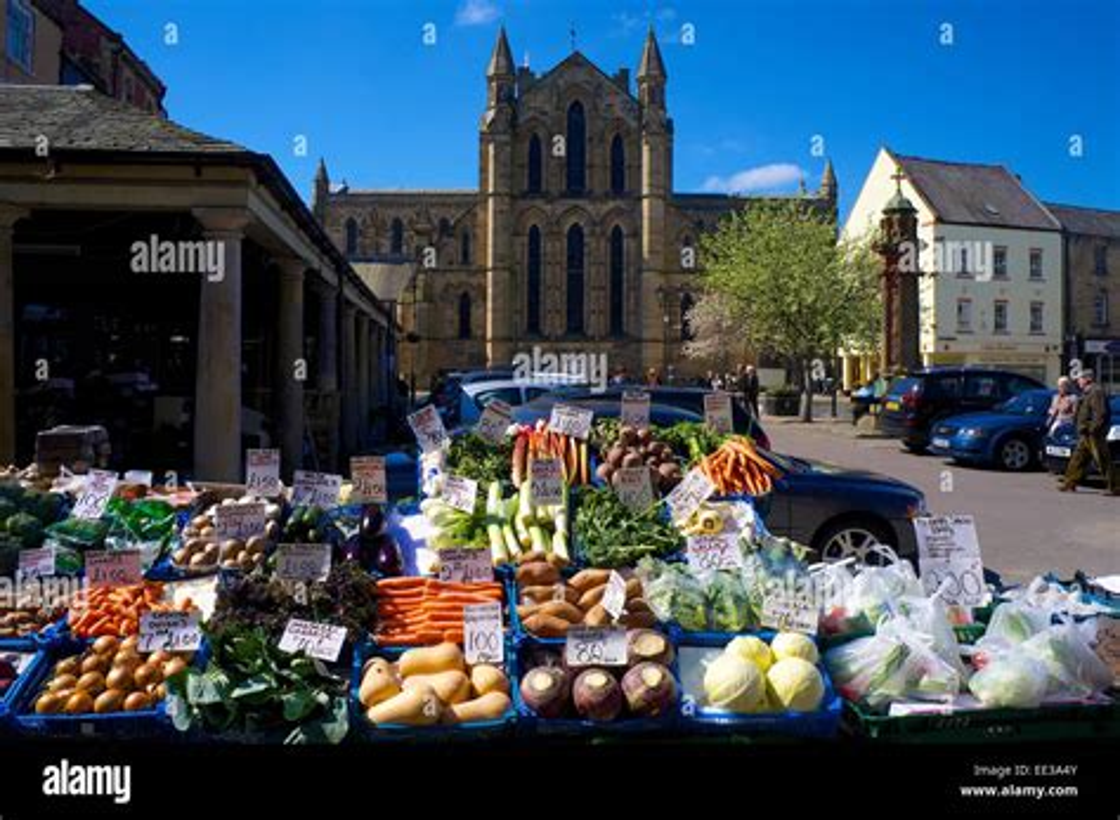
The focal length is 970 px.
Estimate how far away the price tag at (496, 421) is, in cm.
715.2
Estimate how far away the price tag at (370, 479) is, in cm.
610.5
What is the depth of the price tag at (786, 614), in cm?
457.8
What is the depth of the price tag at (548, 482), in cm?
602.3
